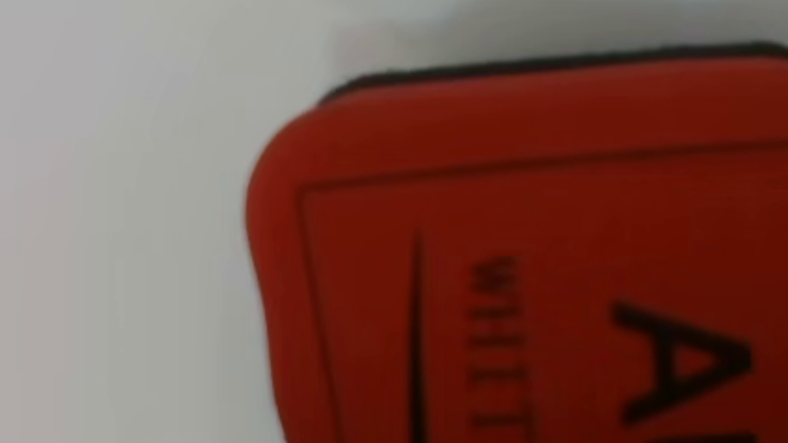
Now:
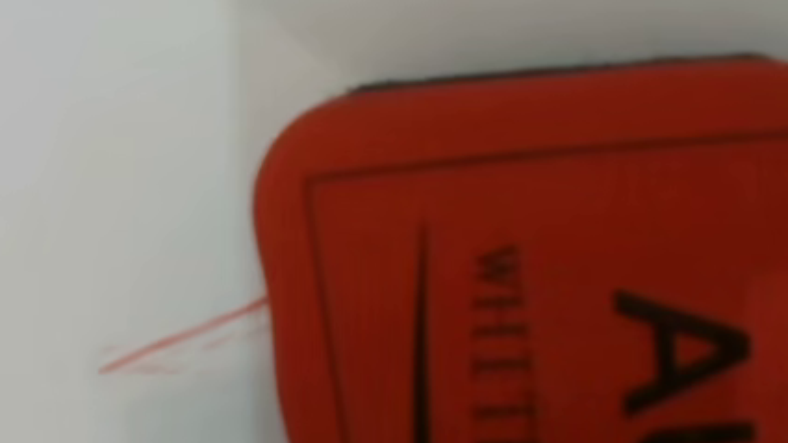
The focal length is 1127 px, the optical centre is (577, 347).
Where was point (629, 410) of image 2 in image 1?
moved
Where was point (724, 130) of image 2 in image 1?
moved
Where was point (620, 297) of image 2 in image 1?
moved
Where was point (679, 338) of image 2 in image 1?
moved
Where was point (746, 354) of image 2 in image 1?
moved
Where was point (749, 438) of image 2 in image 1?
moved
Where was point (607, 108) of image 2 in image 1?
moved
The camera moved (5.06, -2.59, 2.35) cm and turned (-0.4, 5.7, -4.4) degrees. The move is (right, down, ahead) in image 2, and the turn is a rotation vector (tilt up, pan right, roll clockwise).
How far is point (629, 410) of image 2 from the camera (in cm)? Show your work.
Same point in image 1: it moved, so can't triangulate
Depth ≈ 10.3 cm
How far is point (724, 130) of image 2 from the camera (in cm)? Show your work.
Same point in image 1: it moved, so can't triangulate
Depth ≈ 9.8 cm
